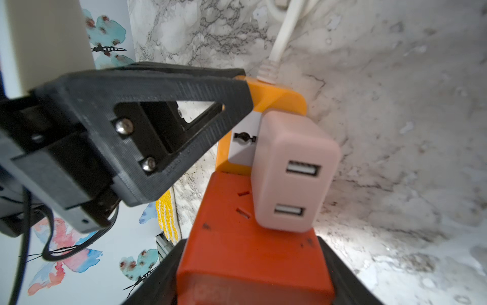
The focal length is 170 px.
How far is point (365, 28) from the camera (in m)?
0.092
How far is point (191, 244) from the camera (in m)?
0.066
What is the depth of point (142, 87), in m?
0.072
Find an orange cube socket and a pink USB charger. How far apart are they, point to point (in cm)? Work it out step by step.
Orange cube socket: at (244, 263), depth ~ 6.3 cm
Pink USB charger: at (298, 155), depth ~ 6.3 cm
Offset across the image ~ 4.2 cm
Depth offset = 6.3 - 6.3 = 0.0 cm
Distance = sqrt(offset across the image**2 + depth offset**2) = sqrt(4.2**2 + 0.0**2) = 4.2 cm
